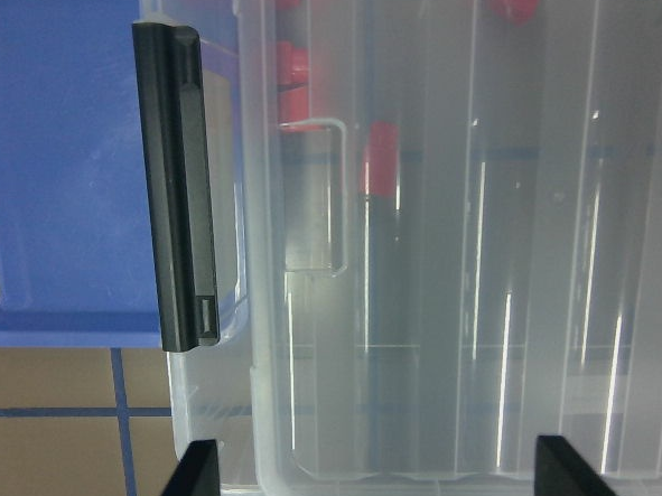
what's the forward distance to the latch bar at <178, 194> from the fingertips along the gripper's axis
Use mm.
Around 134 mm
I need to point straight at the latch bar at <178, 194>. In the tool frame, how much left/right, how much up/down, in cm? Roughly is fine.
Left: 10 cm; up: 8 cm
